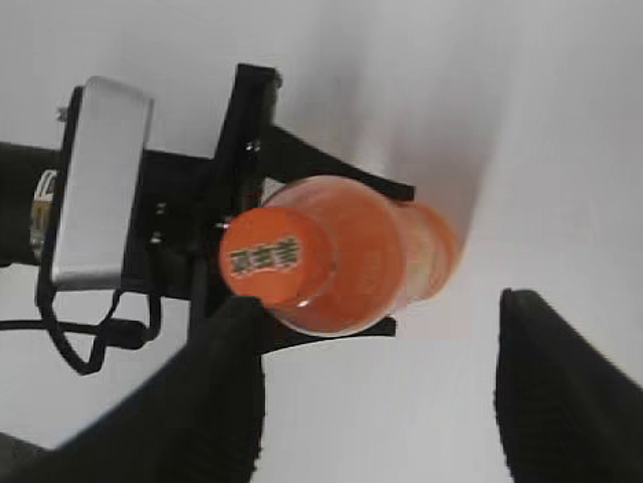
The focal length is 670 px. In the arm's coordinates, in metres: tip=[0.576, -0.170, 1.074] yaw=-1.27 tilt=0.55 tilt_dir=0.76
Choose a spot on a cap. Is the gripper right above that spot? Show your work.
Cap: at (276, 253)
Going straight down, the gripper lands at: (501, 272)
Gap right in the image ≈ -0.048 m
Gap up in the image ≈ 0.015 m
Image right, in the arm's axes = (cos(yaw), sin(yaw)) = (cos(-1.27), sin(-1.27)) = (0.296, -0.955)
Image up, in the arm's axes = (-sin(yaw), cos(yaw)) = (0.955, 0.296)
Move = gap right · image right + gap up · image up = -0.048 · (0.296, -0.955) + 0.015 · (0.955, 0.296) = (0.000, 0.050) m
Target = tip + move = (0.576, -0.170) + (0.000, 0.050) = (0.576, -0.120) m
Distance to move = √(0.000² + 0.050²) = 0.050 m
Lined up (within 0.02 m)? 0.050 ≥ 0.02, so no
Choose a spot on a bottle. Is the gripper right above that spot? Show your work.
Bottle: at (334, 256)
Going straight down, the gripper lands at: (501, 272)
Gap right in the image ≈ -0.035 m
Gap up in the image ≈ 0.014 m
Image right, in the arm's axes = (cos(yaw), sin(yaw)) = (cos(-1.27), sin(-1.27)) = (0.296, -0.955)
Image up, in the arm's axes = (-sin(yaw), cos(yaw)) = (0.955, 0.296)
Move = gap right · image right + gap up · image up = -0.035 · (0.296, -0.955) + 0.014 · (0.955, 0.296) = (0.003, 0.038) m
Target = tip + move = (0.576, -0.170) + (0.003, 0.038) = (0.579, -0.132) m
Distance to move = √(0.003² + 0.038²) = 0.038 m
Lined up (within 0.02 m)? 0.038 ≥ 0.02, so no
